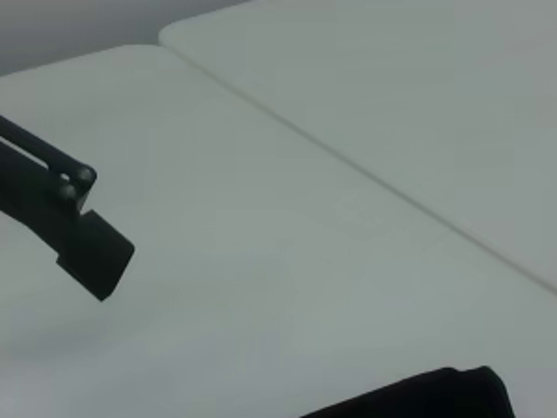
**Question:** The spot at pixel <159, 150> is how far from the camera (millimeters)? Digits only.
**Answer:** 664

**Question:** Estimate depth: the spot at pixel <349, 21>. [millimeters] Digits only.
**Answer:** 830

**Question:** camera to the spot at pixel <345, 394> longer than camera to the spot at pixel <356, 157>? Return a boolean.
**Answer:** False

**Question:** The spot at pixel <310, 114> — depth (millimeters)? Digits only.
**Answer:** 694

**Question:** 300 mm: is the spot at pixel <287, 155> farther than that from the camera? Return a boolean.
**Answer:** True

